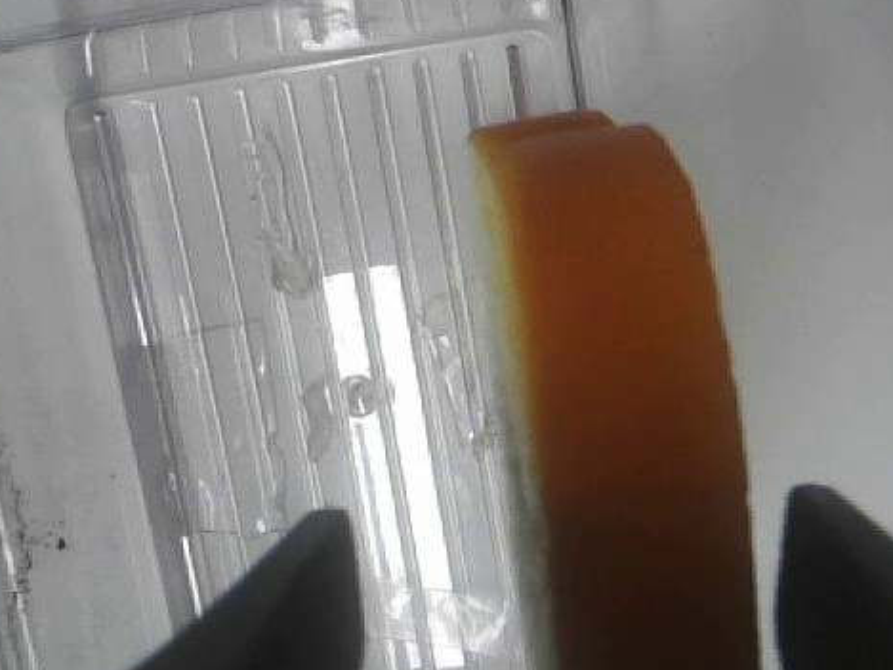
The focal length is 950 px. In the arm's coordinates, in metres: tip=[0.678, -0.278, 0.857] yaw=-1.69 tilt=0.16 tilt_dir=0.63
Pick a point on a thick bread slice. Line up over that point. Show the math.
Thick bread slice: at (628, 470)
Spot straight below the gripper: (592, 336)
Error right in the picture ≈ 0.009 m
Error up in the picture ≈ 0.025 m, after correcting for the viewing angle (in raw pixels, the point is below the landing spot)
Picture right, in the arm's axes = (cos(yaw), sin(yaw)) = (cos(-1.69), sin(-1.69)) = (-0.119, -0.993)
Picture up, in the arm's axes = (-sin(yaw), cos(yaw)) = (0.993, -0.119)
Move = error right × picture right + error up × picture up = 0.009 × (-0.119, -0.993) + 0.025 × (0.993, -0.119) = (0.024, -0.012) m
New position = tip + move = (0.678, -0.278) + (0.024, -0.012) = (0.702, -0.290) m
Length of the move = √(0.024² + (-0.012)²) = 0.027 m
Lined up already (within 0.02 m)? 0.027 ≥ 0.02, so no
